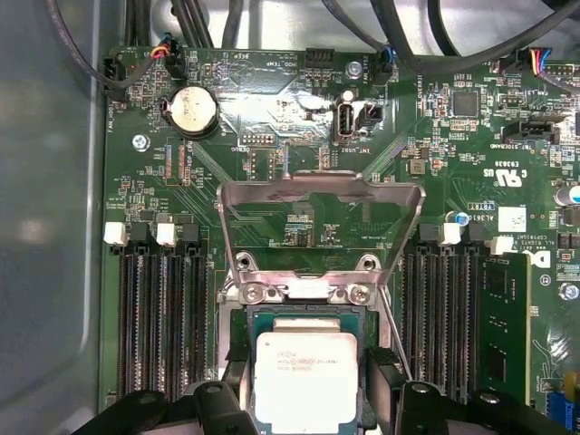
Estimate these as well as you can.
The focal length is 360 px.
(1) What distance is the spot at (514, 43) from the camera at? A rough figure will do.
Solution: The depth is 0.16 m.
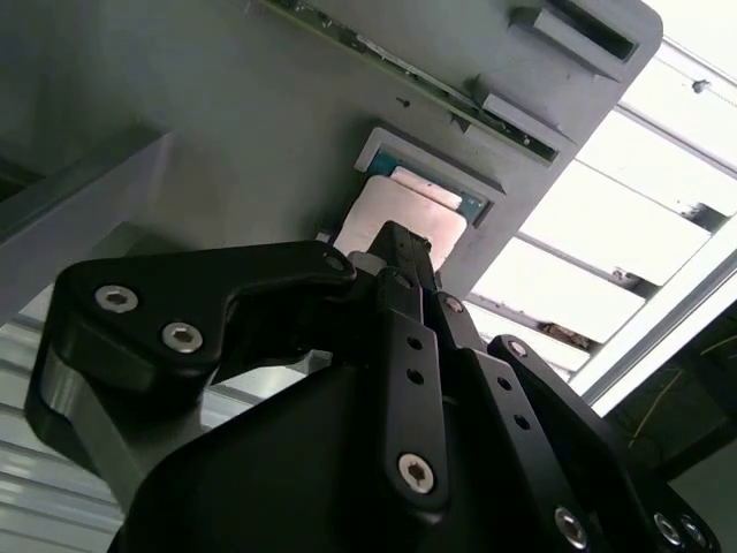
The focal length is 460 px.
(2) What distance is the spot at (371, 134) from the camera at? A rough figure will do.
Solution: The depth is 0.16 m.
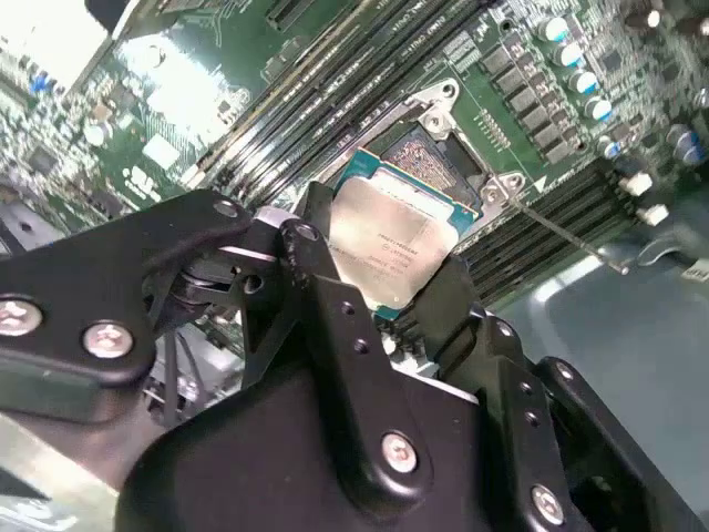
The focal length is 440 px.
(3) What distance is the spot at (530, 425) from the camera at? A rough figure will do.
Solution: The depth is 0.09 m.
